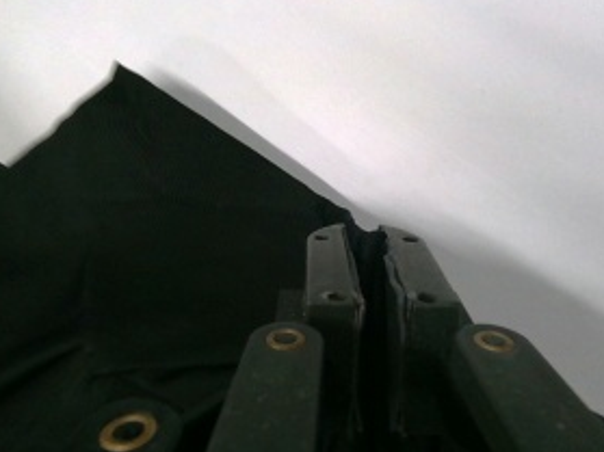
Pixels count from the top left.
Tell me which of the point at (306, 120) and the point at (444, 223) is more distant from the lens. The point at (306, 120)
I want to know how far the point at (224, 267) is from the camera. About 14.3 cm
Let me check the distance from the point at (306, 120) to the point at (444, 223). About 5.6 cm
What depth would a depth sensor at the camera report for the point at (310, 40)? About 15.9 cm
